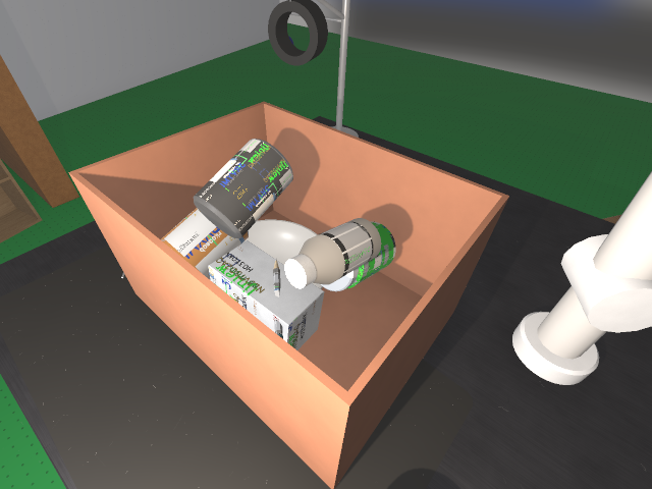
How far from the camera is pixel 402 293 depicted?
1.813 ft

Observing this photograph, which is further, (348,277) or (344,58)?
(344,58)

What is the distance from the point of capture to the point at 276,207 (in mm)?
691

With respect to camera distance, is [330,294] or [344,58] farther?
[344,58]

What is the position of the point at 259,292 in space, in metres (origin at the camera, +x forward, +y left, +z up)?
(0.377, 0.074, -0.053)

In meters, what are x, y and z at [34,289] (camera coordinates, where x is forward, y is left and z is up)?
(0.539, 0.461, -0.072)

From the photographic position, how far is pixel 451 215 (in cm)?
43.6

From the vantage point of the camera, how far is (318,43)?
2.172 ft

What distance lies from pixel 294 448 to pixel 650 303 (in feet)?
1.298

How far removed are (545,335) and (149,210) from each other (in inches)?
22.31

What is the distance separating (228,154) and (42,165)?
1.738 metres

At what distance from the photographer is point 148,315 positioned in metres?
0.511

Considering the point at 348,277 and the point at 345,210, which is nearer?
the point at 348,277

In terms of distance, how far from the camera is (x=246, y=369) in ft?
1.083

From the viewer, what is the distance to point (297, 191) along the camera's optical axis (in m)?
0.617

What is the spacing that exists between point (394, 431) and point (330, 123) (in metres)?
0.857

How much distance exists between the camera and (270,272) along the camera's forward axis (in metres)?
0.401
